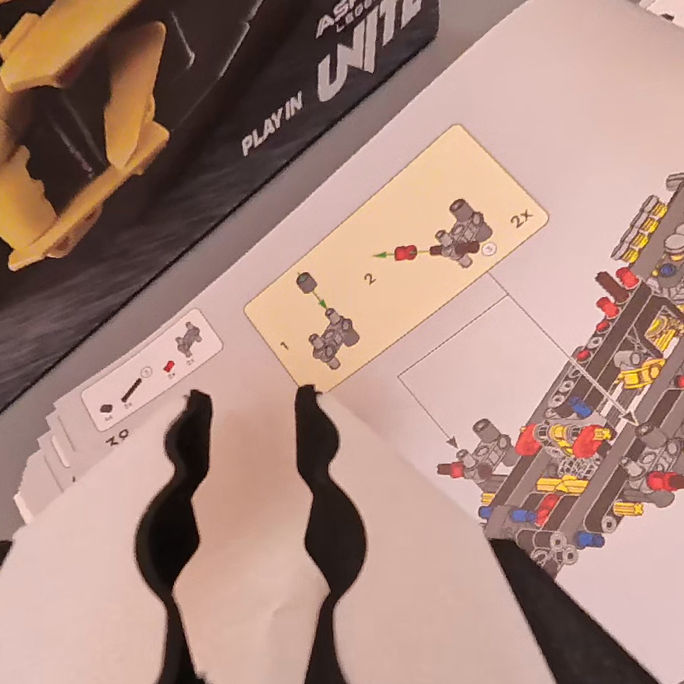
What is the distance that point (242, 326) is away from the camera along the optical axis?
236 millimetres

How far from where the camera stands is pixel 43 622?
0.07 m

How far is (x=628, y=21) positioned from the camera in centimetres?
24.6

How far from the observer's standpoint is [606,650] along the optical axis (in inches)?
3.04

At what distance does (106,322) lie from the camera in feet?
0.83

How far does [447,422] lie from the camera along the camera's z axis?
20.4 cm
